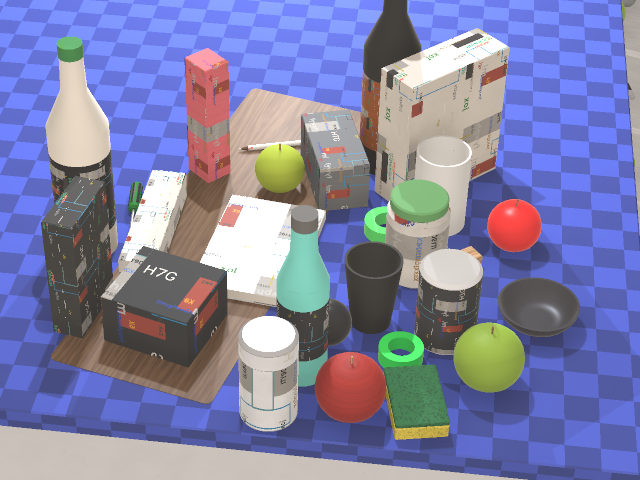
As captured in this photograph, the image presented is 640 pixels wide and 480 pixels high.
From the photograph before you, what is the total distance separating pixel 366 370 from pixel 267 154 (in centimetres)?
44.2

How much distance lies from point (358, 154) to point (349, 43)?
0.403m

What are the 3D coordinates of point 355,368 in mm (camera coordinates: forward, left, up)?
(1668, -39, -142)

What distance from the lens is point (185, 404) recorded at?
1722mm

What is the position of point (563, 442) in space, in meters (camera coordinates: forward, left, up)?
(1.689, -0.273, -0.227)

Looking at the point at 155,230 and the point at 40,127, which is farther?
the point at 40,127

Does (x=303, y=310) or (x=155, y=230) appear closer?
(x=303, y=310)

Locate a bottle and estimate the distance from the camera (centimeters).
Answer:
(305, 293), 166.1 centimeters

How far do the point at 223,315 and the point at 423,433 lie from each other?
303mm

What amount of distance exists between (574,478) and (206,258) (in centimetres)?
54.1

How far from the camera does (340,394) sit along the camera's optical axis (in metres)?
1.659

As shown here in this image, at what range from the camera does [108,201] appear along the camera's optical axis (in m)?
1.878

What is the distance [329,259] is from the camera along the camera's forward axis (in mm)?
1931

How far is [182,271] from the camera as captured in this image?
1.795m

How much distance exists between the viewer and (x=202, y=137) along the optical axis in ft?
6.598

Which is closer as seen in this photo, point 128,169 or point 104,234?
point 104,234

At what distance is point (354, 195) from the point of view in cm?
200.1

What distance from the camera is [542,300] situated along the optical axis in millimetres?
1866
